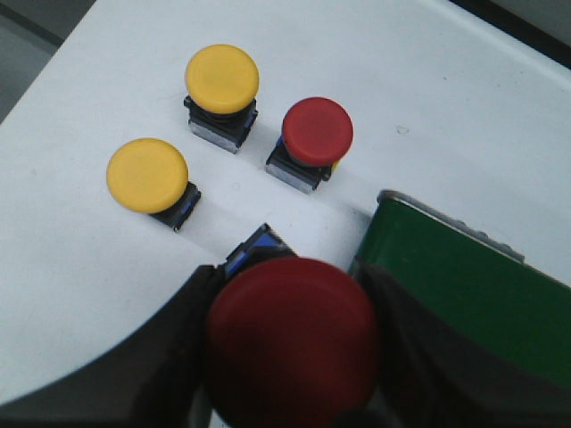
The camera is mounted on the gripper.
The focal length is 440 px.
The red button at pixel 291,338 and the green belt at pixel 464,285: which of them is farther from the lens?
the green belt
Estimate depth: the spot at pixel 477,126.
328 mm
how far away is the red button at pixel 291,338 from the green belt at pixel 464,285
163 mm
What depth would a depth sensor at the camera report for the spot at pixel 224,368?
94 mm
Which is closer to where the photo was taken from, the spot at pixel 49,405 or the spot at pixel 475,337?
the spot at pixel 49,405
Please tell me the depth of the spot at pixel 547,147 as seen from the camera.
332 mm
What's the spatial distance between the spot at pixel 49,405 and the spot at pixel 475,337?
213 mm
